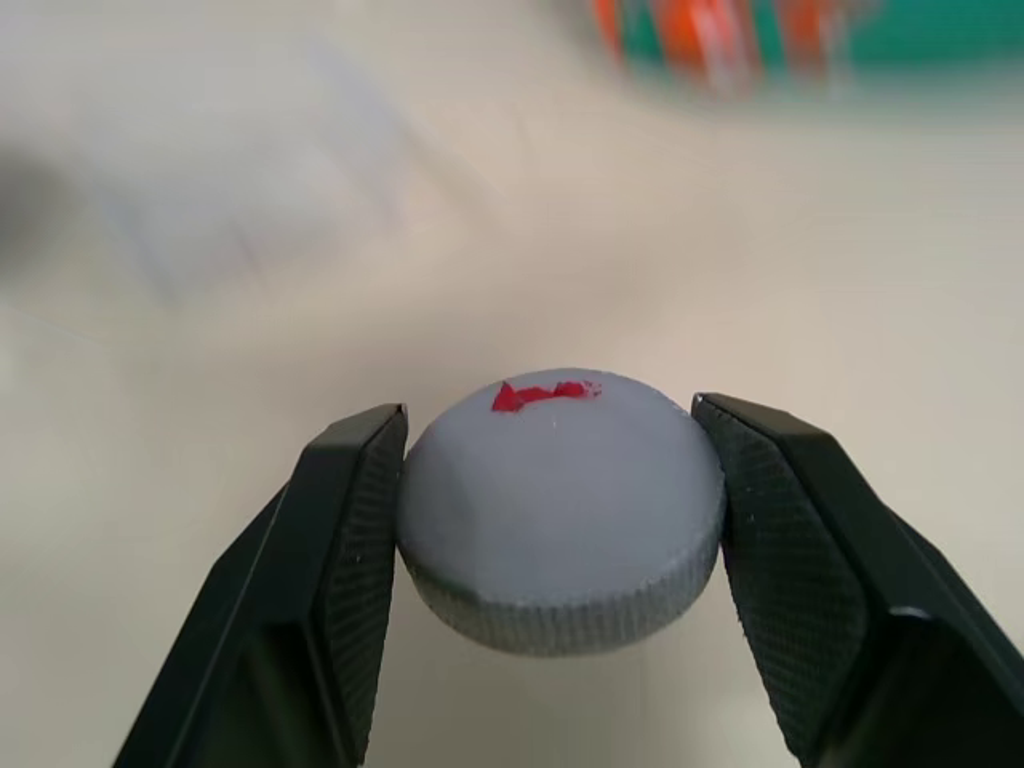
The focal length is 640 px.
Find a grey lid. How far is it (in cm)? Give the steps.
Location: (560, 512)
Edge pixels: (399, 512), (724, 512)
Apparent size = 724 - 399 = 325 px
Physical size ≈ 4.3 cm
Distance = focal length · physical size / apparent size = 640 · 4.3 / 325 = 8.5 cm
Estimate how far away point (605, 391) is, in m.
0.10
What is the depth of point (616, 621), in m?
0.07
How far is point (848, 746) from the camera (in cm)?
6.2
